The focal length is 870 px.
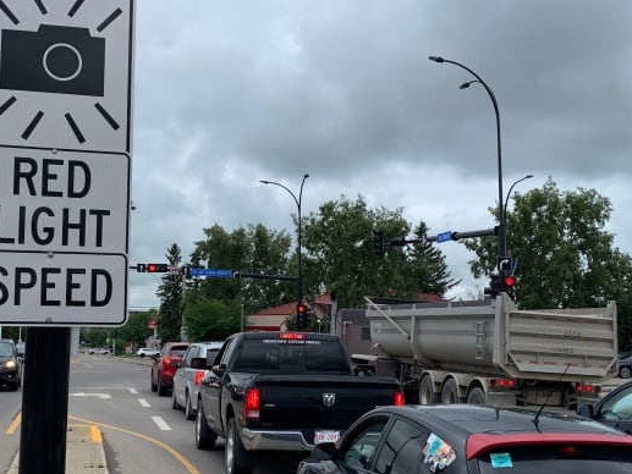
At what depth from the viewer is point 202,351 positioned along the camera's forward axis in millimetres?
18479

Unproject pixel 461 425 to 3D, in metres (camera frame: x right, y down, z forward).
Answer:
(0.87, 1.13, 5.16)

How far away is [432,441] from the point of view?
17.0 feet

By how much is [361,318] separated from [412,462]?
2639cm

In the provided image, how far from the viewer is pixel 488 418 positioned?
5381 millimetres

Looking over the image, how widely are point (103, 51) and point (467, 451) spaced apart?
2.91m

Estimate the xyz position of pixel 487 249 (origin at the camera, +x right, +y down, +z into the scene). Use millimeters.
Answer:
(12316, 959, 63256)

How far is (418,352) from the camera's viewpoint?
22561 mm

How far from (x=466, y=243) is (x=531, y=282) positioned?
5990 millimetres

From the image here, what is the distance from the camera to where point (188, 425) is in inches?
715

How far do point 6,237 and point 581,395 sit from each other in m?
17.3

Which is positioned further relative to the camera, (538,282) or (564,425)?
(538,282)

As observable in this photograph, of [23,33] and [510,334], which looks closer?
[23,33]

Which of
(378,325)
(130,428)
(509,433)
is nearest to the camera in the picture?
(509,433)

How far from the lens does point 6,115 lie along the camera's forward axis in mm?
3124

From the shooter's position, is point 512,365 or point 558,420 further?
point 512,365

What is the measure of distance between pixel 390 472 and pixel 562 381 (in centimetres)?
1375

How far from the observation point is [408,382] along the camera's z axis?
23.6 meters

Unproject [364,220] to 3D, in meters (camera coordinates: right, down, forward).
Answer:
(3.39, -1.13, 60.73)

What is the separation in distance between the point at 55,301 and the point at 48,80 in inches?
32.4

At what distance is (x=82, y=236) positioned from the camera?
3104mm

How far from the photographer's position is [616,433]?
5050 millimetres

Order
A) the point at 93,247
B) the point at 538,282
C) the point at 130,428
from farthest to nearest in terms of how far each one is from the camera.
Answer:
the point at 538,282 → the point at 130,428 → the point at 93,247
